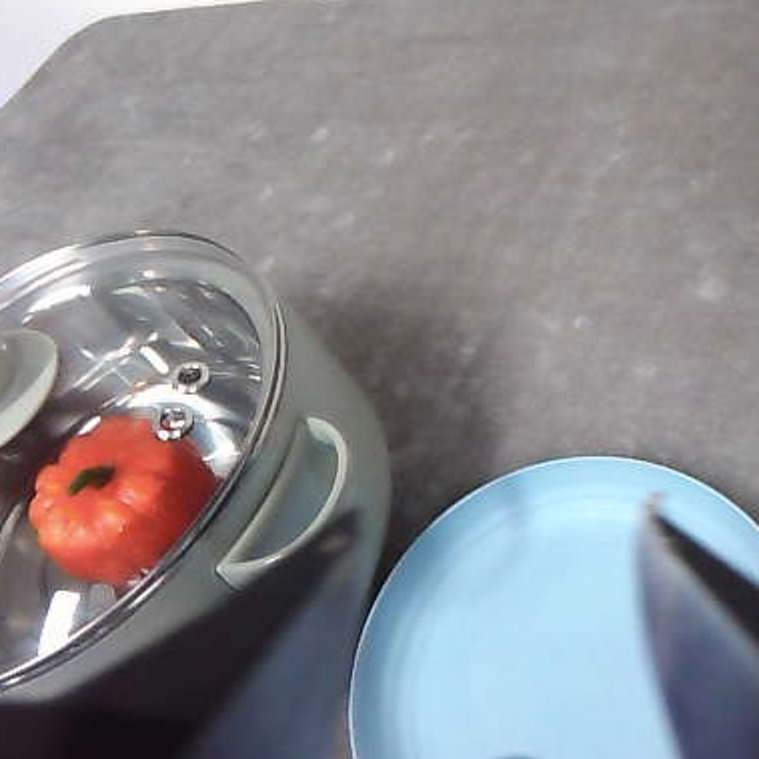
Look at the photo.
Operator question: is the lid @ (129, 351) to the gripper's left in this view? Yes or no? yes
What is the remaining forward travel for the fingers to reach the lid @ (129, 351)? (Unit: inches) 13.5 inches
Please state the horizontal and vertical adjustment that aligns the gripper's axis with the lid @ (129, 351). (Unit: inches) left: 7.9 inches; down: 4.0 inches
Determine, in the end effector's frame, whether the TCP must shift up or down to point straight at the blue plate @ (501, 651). down
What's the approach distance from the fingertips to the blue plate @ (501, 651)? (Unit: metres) 0.222 metres
